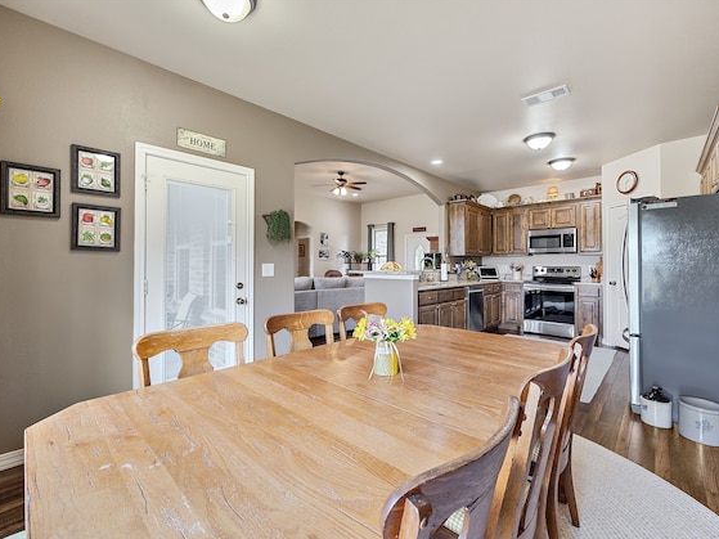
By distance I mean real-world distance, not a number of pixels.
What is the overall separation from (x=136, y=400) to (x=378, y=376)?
866 millimetres

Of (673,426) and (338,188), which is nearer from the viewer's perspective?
(673,426)

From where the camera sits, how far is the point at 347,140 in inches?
163

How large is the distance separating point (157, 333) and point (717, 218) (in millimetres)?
3642

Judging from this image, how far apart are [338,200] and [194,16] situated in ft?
23.2

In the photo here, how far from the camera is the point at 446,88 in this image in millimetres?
2955

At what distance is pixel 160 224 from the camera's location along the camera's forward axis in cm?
262

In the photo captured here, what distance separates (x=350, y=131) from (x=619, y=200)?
393cm

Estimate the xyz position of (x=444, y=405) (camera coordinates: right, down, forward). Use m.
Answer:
(0.27, 0.44, 1.12)

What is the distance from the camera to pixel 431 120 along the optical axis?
3611mm

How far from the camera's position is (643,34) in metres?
2.24

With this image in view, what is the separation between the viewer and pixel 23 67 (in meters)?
2.07

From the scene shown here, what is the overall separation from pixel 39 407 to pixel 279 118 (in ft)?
9.64

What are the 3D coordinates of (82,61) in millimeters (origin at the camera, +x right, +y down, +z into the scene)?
(-1852, -1394, 2277)

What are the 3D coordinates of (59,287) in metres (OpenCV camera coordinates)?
(-1.93, 0.12, 2.19)

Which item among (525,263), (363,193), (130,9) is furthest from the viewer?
(363,193)

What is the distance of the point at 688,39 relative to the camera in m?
2.30

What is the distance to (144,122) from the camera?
100 inches

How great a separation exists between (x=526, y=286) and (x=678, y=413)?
348 centimetres

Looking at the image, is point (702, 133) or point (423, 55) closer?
point (423, 55)

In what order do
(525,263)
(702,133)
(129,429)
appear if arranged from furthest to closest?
(525,263) → (702,133) → (129,429)

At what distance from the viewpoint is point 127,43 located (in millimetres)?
2337

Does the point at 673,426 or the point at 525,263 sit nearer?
the point at 673,426
